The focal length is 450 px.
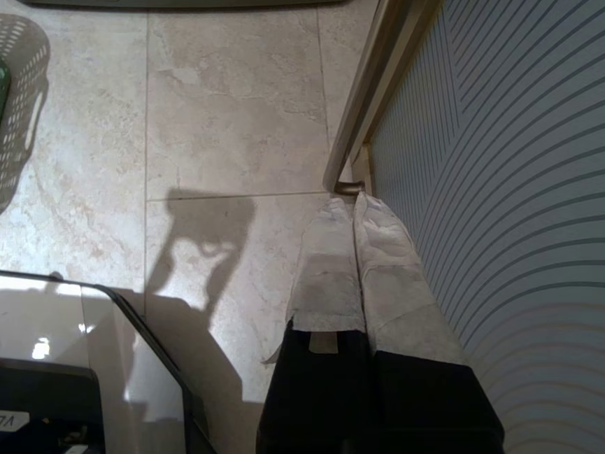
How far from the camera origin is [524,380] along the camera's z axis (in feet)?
1.043

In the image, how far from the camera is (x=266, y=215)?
0.820 m

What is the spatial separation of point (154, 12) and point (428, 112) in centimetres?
68.5

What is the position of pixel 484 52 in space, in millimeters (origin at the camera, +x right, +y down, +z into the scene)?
(144, -139, 347)

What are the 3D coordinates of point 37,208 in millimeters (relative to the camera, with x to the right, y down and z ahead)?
(-469, -32, 794)

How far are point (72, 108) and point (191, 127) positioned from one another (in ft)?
0.737

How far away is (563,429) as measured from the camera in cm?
28.0

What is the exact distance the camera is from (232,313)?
777 mm

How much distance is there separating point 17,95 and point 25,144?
10.2 centimetres

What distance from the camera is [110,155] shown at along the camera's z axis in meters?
0.827

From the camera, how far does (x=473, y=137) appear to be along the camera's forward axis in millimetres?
374

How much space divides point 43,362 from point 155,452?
0.161 metres

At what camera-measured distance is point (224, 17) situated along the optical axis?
35.81 inches

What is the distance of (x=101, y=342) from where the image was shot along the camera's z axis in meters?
0.512

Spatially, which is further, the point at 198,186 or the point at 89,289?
the point at 198,186

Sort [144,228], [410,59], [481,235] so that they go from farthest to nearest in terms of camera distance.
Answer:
[144,228] → [410,59] → [481,235]

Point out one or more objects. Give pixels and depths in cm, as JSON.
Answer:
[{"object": "ribbed panel", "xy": [564, 187], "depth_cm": 26.3}]

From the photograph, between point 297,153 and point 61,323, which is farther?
point 297,153
